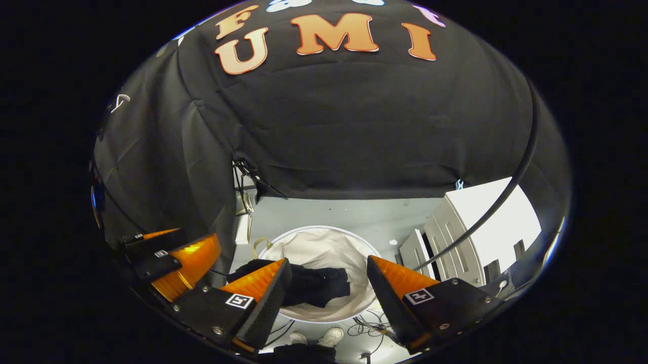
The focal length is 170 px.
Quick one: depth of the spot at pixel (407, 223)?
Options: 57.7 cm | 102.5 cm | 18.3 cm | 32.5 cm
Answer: 102.5 cm
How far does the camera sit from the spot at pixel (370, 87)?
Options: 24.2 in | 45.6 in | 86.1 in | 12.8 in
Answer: 24.2 in
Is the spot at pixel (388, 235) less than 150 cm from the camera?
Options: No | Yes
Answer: Yes
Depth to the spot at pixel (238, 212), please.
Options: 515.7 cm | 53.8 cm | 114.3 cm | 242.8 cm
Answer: 114.3 cm
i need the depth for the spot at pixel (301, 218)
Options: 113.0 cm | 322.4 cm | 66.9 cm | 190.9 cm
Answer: 113.0 cm
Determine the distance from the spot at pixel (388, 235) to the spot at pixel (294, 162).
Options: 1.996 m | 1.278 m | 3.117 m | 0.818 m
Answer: 0.818 m
